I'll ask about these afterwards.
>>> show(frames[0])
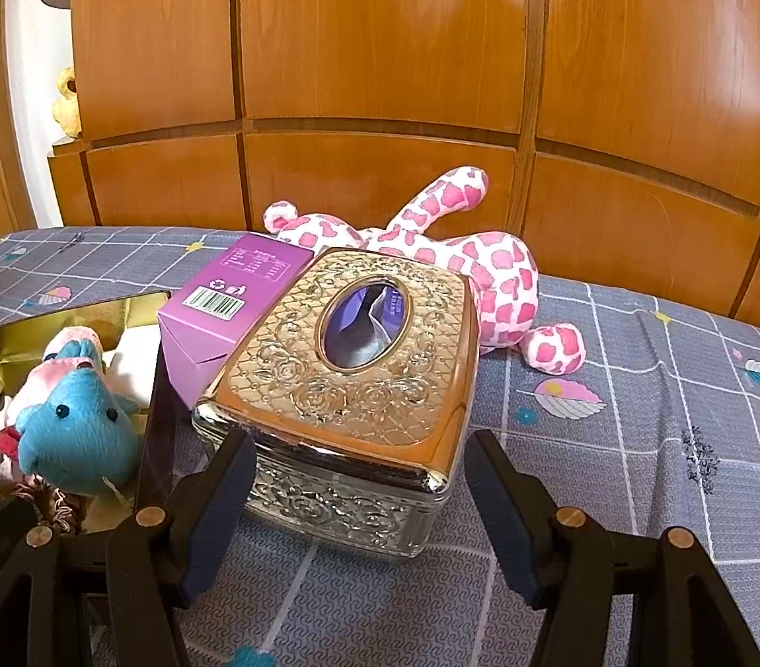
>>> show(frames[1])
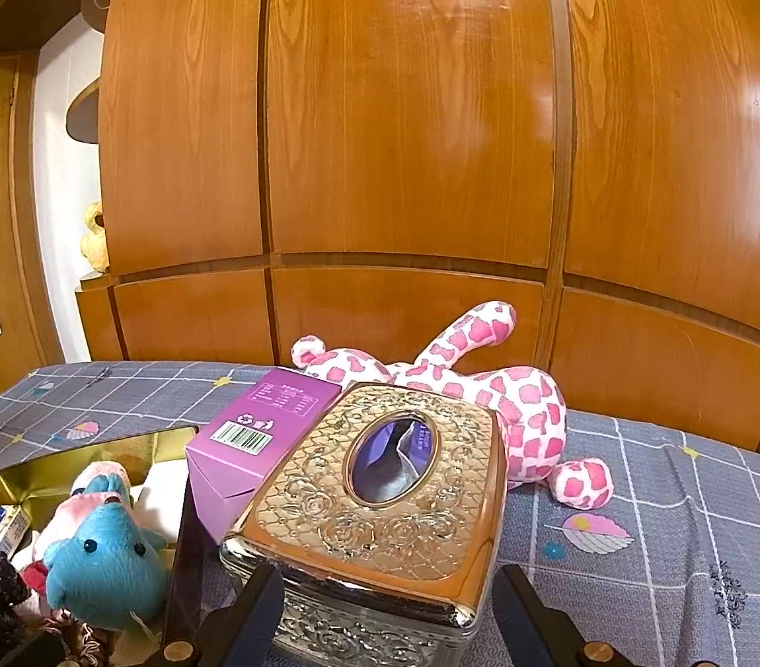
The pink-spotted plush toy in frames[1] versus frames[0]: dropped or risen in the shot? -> Dropped.
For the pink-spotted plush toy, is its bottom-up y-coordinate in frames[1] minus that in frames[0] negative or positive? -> Negative.
